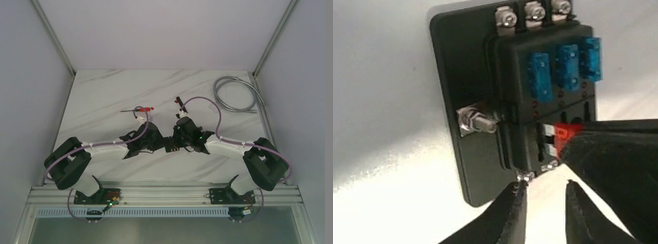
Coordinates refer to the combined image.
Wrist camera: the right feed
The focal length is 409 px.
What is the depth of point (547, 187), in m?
0.219
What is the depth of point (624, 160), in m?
0.143
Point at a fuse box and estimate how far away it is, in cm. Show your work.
Position in the image: (525, 94)
Edges: (445, 109), (601, 78)
Size in pixels = √((601 - 445)² + (109 - 78)²) = 159 px
True size ≈ 6.8 cm
Distance from the camera = focal length × true size / size in pixels = 409 × 6.8 / 159 = 17.5 cm
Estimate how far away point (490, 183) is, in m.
0.185
